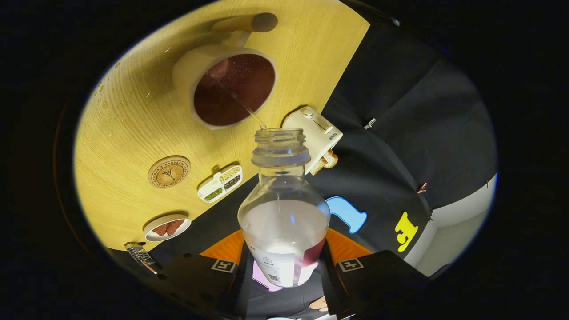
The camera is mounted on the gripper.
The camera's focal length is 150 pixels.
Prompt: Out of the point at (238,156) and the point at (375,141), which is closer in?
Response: point at (238,156)

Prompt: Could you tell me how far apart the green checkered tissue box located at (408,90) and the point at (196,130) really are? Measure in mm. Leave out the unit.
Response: no green checkered tissue box visible

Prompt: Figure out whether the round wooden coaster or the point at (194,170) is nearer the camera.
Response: round wooden coaster

